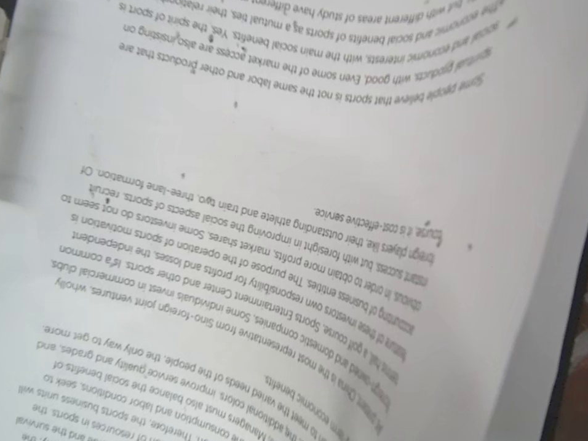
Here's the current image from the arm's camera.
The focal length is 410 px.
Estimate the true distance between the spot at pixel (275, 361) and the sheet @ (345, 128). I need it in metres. 0.079 m
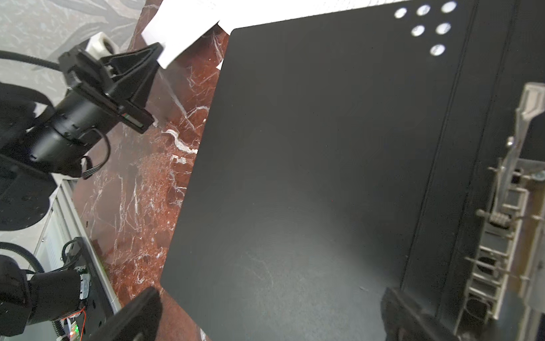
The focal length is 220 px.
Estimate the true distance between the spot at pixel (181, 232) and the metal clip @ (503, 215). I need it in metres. 0.277 m
